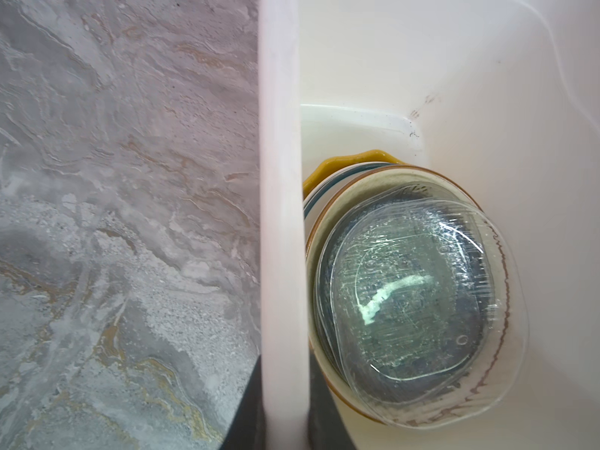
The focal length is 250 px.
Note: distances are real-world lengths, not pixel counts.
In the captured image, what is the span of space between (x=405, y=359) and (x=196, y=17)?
1.205ft

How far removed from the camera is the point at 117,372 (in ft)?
0.671

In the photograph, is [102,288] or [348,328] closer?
[348,328]

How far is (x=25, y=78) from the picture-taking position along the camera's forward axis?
0.718 feet

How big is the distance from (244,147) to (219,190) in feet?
0.162

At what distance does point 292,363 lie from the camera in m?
0.066

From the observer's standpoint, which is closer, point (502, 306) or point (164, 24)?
point (502, 306)

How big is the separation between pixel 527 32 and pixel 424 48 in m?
0.068

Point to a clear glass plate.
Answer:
(417, 304)

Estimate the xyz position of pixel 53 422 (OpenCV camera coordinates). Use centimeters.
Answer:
(-19.3, 14.4, 18.9)

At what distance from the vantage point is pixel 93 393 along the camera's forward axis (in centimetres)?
19.8

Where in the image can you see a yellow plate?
(351, 158)

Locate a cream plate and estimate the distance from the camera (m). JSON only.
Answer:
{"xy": [363, 190], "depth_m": 0.191}

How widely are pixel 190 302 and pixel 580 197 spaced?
0.981ft

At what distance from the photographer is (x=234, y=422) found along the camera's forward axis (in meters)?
0.064

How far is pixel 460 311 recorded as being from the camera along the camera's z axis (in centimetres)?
19.7

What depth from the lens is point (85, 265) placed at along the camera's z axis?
0.687 ft

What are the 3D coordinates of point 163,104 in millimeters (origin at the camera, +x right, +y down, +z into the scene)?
(-138, -113, 245)

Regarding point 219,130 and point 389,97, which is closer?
point 219,130

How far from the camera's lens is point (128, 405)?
203 millimetres
